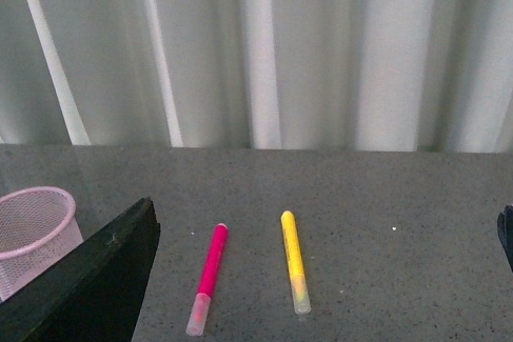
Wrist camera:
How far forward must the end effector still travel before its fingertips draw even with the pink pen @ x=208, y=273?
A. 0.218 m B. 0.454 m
A.
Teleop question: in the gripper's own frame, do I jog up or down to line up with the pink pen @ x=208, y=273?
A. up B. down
B.
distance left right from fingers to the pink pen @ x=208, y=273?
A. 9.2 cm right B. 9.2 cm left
B.
